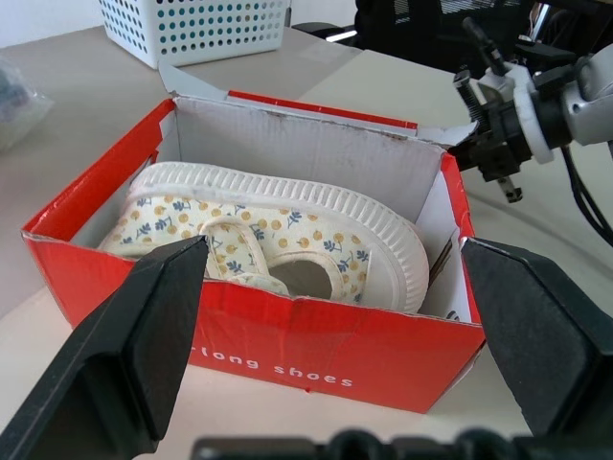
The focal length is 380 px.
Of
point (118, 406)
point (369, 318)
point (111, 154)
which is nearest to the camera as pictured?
point (118, 406)

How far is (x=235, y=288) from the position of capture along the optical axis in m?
0.144

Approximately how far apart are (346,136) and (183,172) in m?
0.109

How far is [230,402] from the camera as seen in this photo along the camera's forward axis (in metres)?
0.187

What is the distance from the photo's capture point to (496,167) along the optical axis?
273 mm

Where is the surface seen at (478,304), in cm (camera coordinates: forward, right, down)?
(9.3, 4.3, 1.9)

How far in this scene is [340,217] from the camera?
189 millimetres

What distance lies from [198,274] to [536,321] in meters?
0.075

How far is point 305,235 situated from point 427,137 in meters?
0.123

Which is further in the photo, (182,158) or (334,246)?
(182,158)

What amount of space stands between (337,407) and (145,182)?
155mm

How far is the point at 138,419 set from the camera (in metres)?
0.066

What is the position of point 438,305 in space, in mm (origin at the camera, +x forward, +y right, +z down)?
(213, 75, 43)

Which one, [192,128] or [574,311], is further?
[192,128]

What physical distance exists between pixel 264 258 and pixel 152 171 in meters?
0.082

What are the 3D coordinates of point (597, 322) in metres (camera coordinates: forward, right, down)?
(0.062, 0.049, 0.016)

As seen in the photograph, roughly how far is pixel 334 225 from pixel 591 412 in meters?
0.136

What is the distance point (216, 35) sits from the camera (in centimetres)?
49.0

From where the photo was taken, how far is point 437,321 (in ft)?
0.451

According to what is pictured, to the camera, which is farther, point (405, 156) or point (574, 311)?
point (405, 156)

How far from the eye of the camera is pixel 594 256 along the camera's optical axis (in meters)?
0.305

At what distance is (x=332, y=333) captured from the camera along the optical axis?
6.11 inches

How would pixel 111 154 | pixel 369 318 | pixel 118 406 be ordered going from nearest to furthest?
pixel 118 406, pixel 369 318, pixel 111 154
